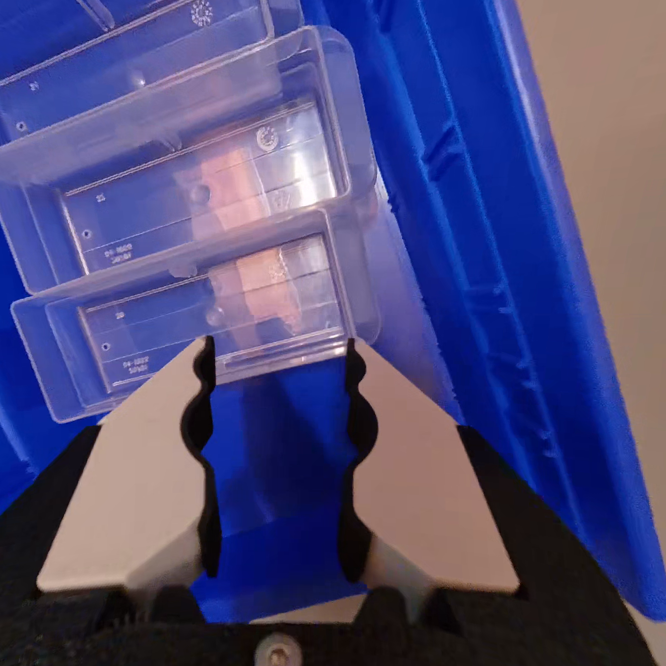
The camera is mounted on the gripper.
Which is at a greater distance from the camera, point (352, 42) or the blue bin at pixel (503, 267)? Point (352, 42)
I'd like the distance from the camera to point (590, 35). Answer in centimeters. 19.1 centimeters
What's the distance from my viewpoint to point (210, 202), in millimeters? 193 millimeters
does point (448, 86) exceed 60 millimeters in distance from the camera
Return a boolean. True
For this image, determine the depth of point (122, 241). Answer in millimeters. 194 millimeters
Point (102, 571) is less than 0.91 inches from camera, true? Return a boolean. False
